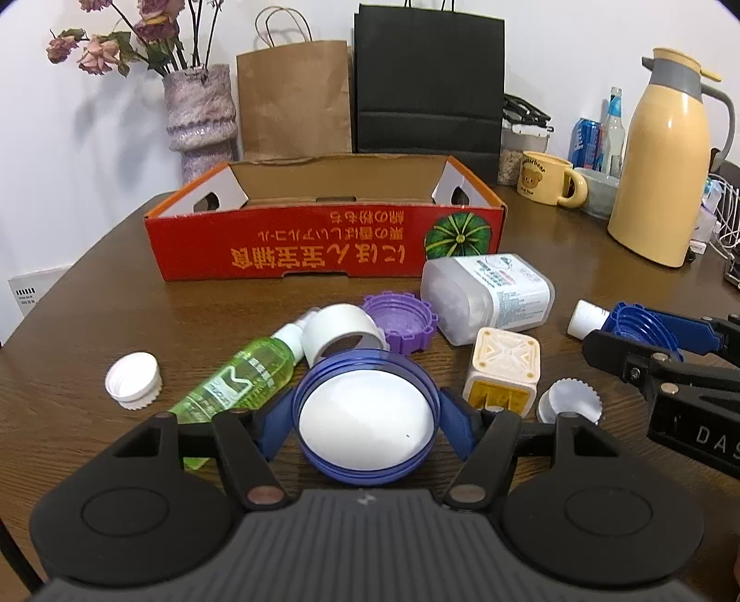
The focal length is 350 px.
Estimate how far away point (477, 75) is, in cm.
46.4
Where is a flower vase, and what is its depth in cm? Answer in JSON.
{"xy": [201, 111], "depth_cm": 45.7}
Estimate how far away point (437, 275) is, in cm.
23.9
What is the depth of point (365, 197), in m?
0.485
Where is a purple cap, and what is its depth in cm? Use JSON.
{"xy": [407, 320], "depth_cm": 22.8}
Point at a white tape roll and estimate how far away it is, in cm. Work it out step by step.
Position in the image: (340, 327)
Edges: (301, 340), (374, 324)
Size in the image = √((374 − 301)² + (340 − 324)²) = 75 px
True size ≈ 4.2 cm
Distance from the camera = focal length × true size / size in the image = 350 × 4.2 / 75 = 19.6 cm
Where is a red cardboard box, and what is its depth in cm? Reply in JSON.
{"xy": [350, 214], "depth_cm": 26.8}
